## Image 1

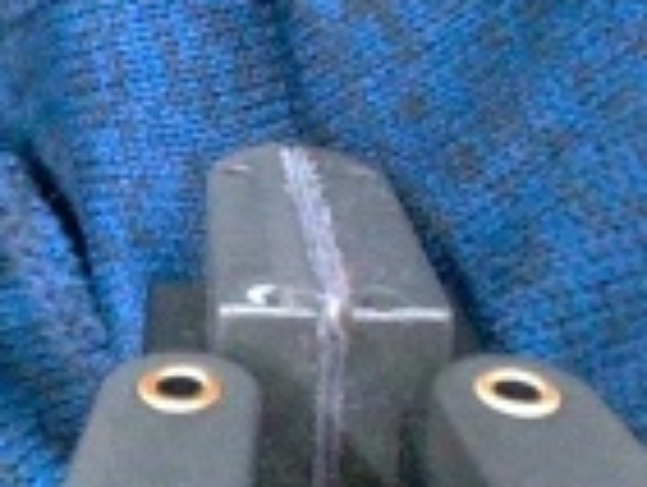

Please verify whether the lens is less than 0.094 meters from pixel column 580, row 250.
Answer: no
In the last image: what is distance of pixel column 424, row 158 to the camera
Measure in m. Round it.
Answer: 0.13 meters
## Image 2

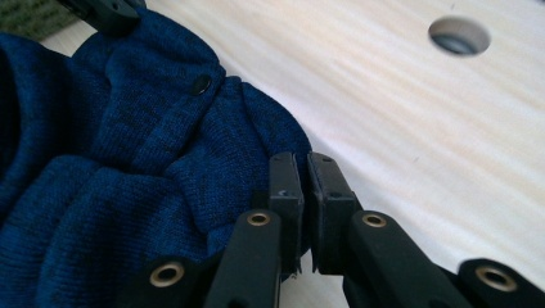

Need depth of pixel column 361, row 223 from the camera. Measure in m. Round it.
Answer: 0.07 meters
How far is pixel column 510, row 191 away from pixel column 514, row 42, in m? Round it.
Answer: 0.14 meters
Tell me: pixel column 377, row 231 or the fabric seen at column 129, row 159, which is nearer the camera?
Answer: pixel column 377, row 231
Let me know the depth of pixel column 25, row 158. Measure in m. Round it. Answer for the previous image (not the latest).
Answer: 0.13 meters
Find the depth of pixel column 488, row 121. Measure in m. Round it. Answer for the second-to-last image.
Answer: 0.13 meters
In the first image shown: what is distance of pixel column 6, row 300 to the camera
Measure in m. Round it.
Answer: 0.13 meters
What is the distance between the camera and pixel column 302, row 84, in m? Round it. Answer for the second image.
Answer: 0.23 meters
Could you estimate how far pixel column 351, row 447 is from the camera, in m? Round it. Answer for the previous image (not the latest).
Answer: 0.08 meters
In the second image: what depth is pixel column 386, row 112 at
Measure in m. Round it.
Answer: 0.22 meters
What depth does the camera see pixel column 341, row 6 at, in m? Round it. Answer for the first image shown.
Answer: 0.13 meters
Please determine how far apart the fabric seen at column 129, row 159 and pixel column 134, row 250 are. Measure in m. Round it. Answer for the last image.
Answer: 0.04 meters
